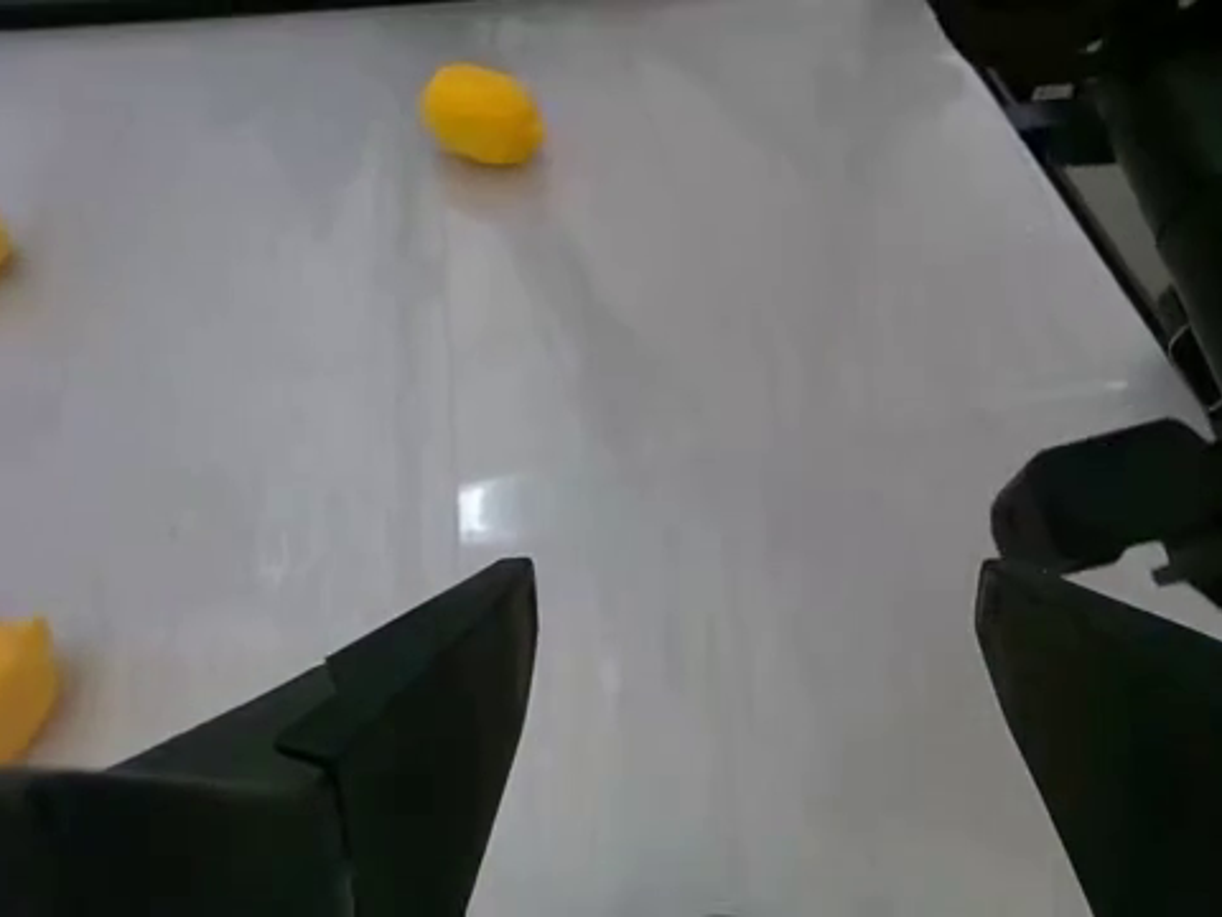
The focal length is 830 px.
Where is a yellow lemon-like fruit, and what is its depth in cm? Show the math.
Position in the image: (479, 113)
Endpoints: (421, 94), (544, 135)
Size in pixels = √((544 - 421)² + (135 - 94)²) = 130 px
Physical size ≈ 7.0 cm
Depth = focal length · physical size / size in pixels = 830 · 7.0 / 130 = 44.7 cm
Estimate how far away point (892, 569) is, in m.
0.34
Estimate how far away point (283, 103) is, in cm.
50.9
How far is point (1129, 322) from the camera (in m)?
0.43
